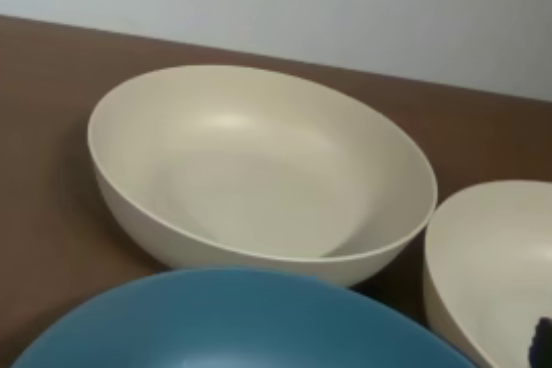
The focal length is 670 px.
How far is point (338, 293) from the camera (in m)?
0.287
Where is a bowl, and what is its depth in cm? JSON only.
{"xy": [260, 174], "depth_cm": 44.1}
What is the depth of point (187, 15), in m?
0.608
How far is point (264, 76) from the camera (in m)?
0.467
